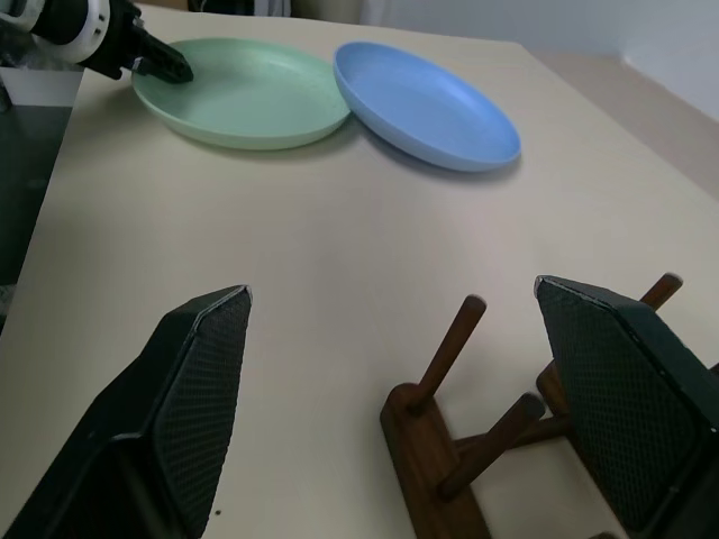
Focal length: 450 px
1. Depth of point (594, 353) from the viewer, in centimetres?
I'd estimate 7.9 centimetres.
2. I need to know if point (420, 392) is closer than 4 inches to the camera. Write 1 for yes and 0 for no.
0
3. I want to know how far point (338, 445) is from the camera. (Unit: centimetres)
20.5 centimetres from the camera.
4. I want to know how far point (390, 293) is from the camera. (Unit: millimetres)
Looks like 274 millimetres.
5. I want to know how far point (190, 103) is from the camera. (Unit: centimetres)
Approximately 38.8 centimetres.
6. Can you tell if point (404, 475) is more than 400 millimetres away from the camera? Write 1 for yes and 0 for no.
0
